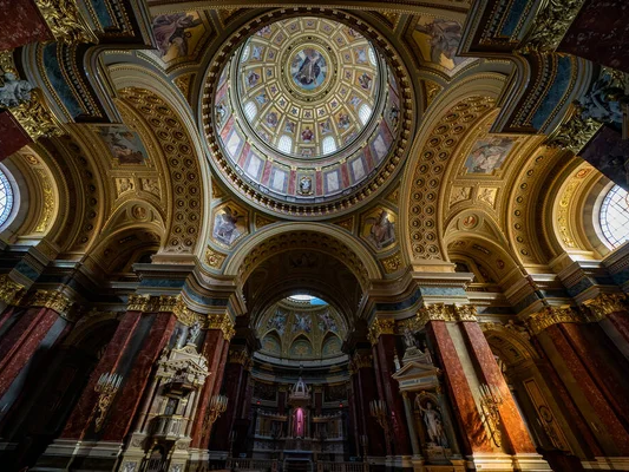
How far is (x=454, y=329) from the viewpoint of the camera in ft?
36.7

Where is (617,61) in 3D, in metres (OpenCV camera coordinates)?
(4.86, -2.80, 4.65)

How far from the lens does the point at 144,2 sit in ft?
17.2

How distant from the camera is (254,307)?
19901 millimetres

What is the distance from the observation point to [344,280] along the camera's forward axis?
1971 centimetres

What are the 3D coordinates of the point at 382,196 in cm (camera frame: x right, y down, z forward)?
(362, -212, 1507)

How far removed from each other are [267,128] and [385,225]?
37.4 ft

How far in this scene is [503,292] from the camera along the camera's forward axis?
1434 cm

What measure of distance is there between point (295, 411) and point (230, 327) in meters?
15.4

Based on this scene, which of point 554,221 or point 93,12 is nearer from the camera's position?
point 93,12

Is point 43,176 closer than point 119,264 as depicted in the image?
Yes

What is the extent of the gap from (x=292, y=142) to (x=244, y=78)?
513cm

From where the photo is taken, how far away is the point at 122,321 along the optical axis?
34.9 ft

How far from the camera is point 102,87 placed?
628 cm

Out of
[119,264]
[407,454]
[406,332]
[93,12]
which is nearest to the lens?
[93,12]

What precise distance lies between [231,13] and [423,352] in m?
14.6

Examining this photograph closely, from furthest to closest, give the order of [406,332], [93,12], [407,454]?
1. [406,332]
2. [407,454]
3. [93,12]

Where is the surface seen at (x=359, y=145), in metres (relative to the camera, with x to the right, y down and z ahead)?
(2.89, -5.89, 18.37)

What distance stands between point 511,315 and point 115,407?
16.3 m

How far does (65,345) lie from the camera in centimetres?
1122

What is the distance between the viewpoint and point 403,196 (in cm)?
1379

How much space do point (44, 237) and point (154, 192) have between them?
15.6ft
